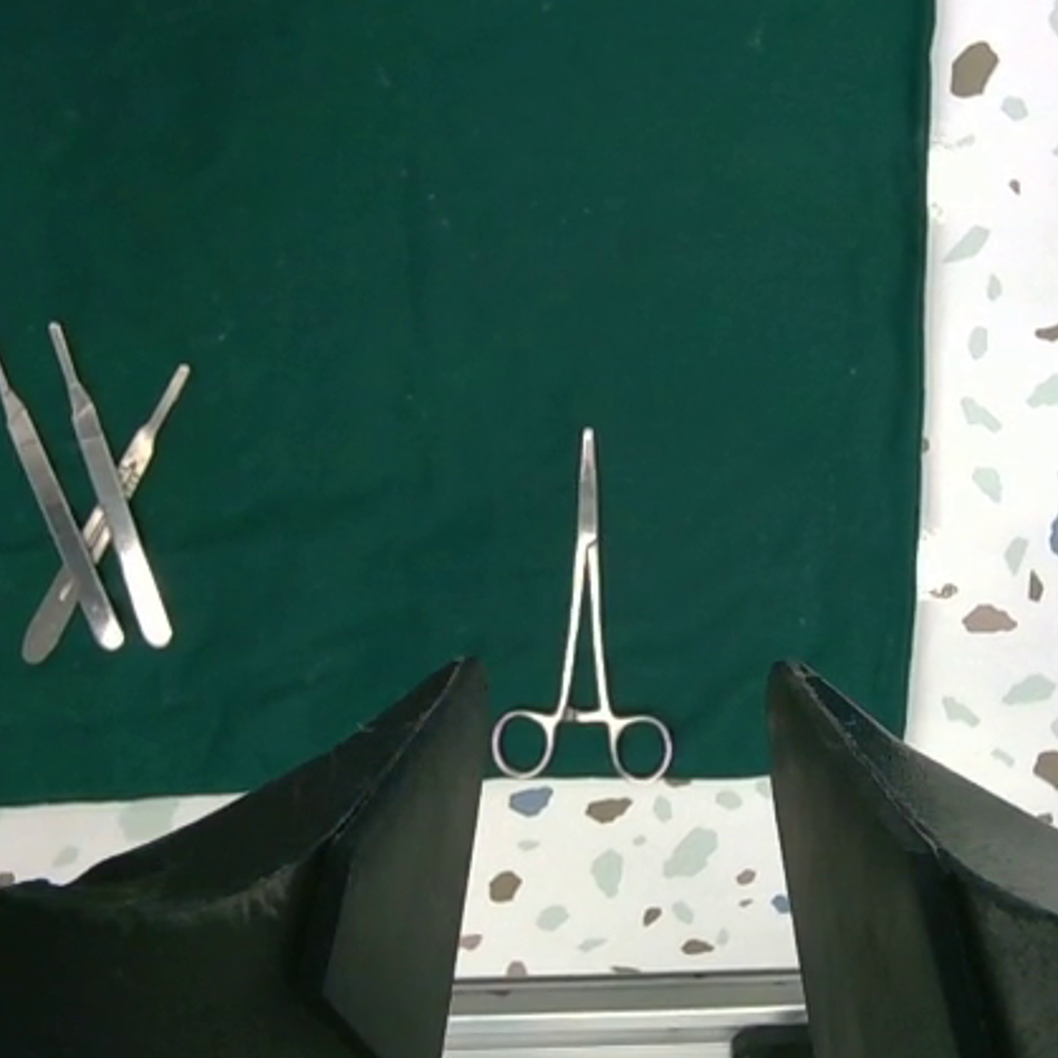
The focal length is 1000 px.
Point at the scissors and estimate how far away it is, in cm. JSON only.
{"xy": [589, 556], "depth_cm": 37.8}
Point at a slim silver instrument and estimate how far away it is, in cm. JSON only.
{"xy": [34, 455], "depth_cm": 36.7}
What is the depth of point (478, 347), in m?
0.360
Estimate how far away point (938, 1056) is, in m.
0.069
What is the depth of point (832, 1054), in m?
0.106
